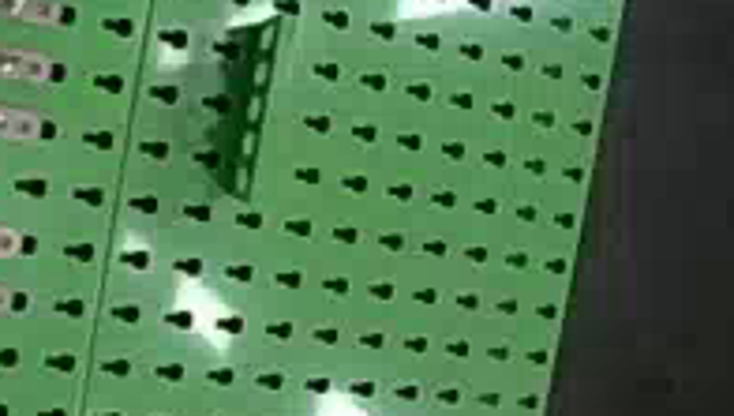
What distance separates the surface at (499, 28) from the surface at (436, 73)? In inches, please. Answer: 3.4
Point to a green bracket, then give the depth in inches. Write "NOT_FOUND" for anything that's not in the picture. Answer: (256, 103), 27.4 inches
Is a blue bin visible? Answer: nope
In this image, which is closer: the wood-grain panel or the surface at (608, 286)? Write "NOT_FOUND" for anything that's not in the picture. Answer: NOT_FOUND
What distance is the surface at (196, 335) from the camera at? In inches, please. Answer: 29.3
